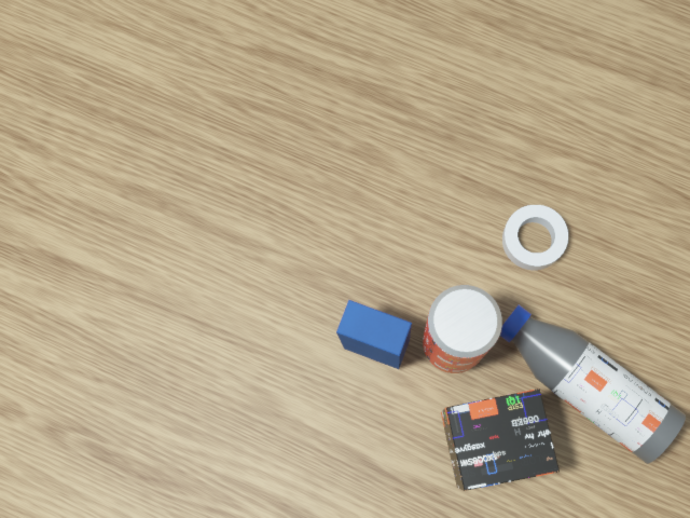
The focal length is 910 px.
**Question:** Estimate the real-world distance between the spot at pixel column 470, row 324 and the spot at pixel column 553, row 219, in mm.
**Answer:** 177

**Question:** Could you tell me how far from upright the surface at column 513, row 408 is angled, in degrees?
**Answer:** 90

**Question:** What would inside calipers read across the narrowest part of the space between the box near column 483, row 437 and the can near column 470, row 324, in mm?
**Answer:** 29

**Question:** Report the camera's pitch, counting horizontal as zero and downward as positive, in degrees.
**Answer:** 77

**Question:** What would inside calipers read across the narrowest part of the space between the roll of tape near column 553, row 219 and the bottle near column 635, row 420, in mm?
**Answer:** 37

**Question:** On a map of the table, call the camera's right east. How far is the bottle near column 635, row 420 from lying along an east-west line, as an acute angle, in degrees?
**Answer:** 39

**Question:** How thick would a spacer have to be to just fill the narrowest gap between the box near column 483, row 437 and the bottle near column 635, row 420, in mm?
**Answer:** 14

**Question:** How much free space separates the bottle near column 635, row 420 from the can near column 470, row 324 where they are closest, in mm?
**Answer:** 8

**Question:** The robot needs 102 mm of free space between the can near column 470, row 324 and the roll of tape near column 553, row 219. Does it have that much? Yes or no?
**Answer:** no

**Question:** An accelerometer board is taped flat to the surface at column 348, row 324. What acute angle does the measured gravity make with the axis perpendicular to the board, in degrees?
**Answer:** 0

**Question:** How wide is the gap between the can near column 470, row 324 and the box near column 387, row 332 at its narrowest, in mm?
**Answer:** 11

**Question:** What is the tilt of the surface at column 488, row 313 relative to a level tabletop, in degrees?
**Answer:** 1

